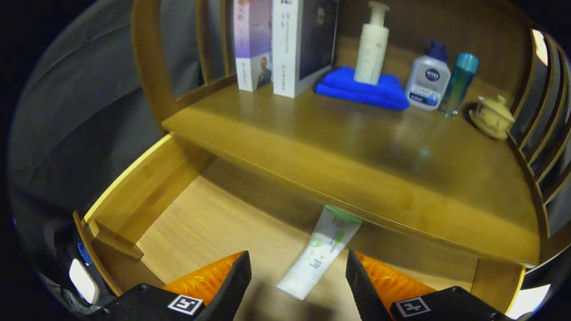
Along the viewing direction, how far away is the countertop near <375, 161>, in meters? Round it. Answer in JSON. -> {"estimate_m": 0.18}
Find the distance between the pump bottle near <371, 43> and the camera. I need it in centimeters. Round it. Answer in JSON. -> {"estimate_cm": 24}
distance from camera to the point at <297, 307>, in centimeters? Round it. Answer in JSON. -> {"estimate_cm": 17}
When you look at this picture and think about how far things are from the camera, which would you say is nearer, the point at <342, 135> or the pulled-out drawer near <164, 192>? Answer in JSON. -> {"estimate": "point at <342, 135>"}
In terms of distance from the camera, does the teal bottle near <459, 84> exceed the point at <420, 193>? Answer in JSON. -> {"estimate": true}
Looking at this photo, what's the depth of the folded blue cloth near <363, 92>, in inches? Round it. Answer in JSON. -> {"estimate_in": 10}
